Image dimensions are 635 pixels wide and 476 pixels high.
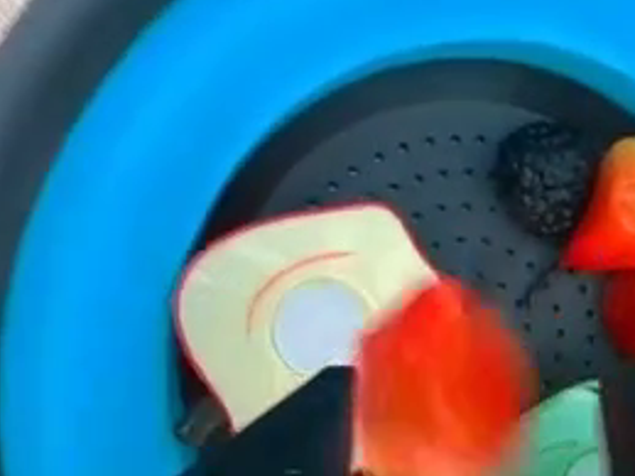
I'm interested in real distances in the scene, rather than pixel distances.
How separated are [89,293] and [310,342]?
46mm

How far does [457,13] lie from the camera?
16.3 cm

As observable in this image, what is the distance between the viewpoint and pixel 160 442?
16.7cm

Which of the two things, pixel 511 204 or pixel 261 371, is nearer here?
pixel 261 371

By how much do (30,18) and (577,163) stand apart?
4.87 inches

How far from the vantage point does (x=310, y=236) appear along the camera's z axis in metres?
0.170

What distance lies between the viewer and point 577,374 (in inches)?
7.87

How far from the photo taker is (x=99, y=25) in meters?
0.122

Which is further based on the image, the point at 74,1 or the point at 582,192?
the point at 582,192

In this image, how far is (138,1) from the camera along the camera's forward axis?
0.124 meters

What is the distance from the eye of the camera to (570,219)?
0.189 meters

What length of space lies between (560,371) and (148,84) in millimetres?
125

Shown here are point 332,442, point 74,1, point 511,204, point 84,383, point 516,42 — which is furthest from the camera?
point 511,204

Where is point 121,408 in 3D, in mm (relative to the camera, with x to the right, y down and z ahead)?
(-38, 33, 158)

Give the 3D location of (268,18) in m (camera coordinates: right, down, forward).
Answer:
(-0.008, -0.039, 0.146)

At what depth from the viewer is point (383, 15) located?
159mm

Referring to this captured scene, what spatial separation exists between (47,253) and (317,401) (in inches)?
2.59

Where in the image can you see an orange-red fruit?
[440,388]
